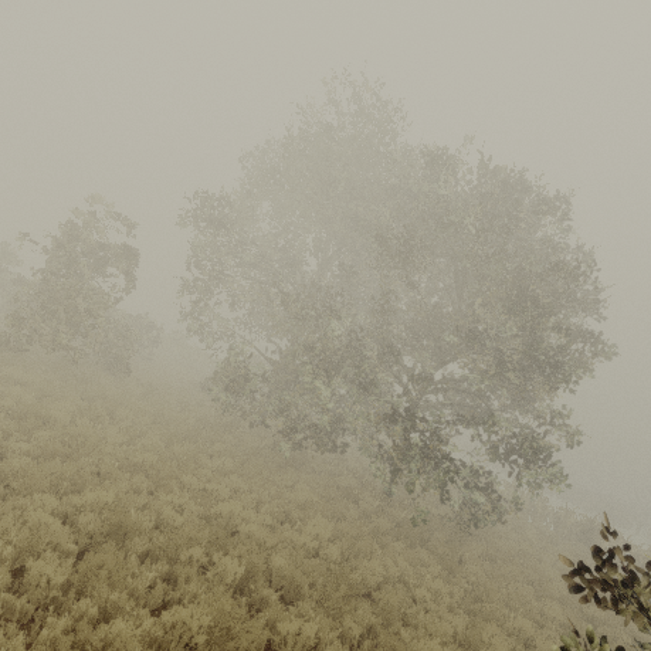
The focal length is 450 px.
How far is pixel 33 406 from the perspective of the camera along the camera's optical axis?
11.4m

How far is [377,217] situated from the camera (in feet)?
55.5

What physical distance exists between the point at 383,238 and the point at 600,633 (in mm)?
12288

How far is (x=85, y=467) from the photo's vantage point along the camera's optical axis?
990cm

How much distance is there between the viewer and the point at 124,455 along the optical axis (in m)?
11.0

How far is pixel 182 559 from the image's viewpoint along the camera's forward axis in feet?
24.1

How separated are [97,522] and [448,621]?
269 inches

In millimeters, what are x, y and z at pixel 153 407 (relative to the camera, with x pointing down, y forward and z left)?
(3032, 16846, 6187)

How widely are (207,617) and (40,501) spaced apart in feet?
12.2

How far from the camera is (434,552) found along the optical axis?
12.6 m

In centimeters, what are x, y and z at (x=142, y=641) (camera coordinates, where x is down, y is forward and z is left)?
(377, 539, 216)

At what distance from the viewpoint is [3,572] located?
5554 mm

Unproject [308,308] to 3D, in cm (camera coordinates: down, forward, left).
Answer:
(-60, 1685, 57)

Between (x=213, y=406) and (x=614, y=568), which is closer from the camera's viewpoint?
(x=614, y=568)

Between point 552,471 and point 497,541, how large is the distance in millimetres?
5743

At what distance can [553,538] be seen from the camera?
67.5 ft

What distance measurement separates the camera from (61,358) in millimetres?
18533

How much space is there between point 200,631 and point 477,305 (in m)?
10.4

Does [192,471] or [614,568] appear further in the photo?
[192,471]

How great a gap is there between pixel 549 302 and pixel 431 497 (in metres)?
11.0

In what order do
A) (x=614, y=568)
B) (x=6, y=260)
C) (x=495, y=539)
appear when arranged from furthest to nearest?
(x=6, y=260), (x=495, y=539), (x=614, y=568)

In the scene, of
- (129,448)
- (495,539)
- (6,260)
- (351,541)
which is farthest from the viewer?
(6,260)

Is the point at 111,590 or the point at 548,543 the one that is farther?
the point at 548,543
